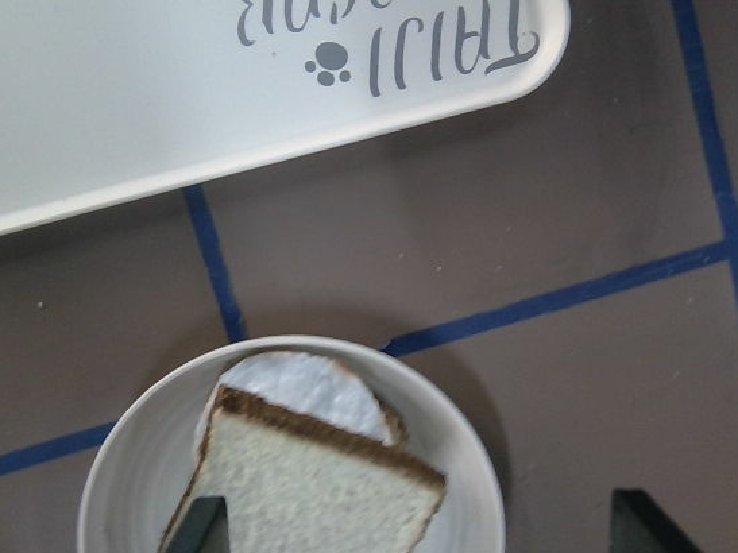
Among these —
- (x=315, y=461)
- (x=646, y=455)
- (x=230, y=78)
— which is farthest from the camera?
(x=646, y=455)

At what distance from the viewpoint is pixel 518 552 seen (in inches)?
12.82

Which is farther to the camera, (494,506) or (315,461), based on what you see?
(494,506)

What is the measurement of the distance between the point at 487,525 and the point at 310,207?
174mm

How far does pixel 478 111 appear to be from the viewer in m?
0.296

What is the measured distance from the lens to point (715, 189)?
30.3 cm

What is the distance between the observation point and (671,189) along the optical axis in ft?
0.992

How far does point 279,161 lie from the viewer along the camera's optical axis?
11.69 inches

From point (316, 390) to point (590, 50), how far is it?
203 millimetres

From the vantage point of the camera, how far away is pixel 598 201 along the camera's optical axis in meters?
0.302

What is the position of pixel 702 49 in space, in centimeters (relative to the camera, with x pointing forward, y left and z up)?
(29.4, -15.6, 10.7)

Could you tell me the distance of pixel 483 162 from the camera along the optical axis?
29.9 centimetres

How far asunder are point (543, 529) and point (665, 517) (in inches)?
8.37

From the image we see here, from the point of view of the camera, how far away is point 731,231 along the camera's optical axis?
1.002ft

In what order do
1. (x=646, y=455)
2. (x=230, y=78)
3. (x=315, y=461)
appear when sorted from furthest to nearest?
(x=646, y=455) > (x=230, y=78) > (x=315, y=461)

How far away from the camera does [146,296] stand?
304mm

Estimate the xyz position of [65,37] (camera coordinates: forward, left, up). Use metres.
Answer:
(0.286, 0.139, 0.109)

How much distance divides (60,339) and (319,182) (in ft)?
0.485

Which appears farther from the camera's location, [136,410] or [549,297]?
[549,297]

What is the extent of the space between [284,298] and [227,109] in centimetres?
9.3

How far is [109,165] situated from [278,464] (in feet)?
0.518

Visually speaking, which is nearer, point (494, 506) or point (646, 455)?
point (494, 506)

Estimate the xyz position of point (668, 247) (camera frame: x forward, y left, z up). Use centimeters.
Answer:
(30.6, -14.6, 1.4)
